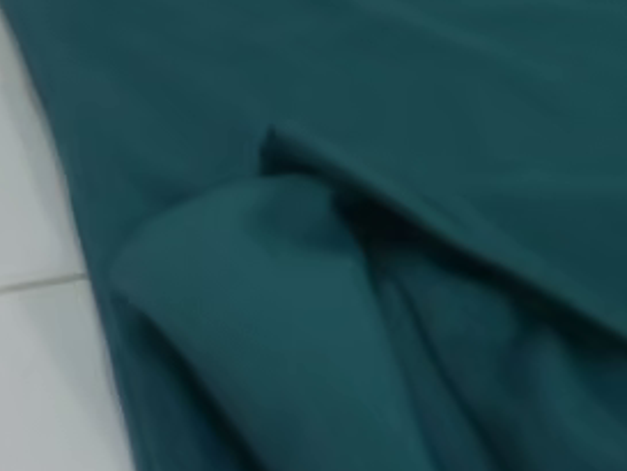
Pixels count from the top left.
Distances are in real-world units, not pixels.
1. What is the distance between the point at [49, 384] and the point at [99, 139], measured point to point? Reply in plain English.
roughly 8.3 cm
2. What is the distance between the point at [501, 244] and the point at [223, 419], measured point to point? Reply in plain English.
roughly 7.8 cm
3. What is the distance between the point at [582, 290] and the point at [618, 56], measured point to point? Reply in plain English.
roughly 11.3 cm
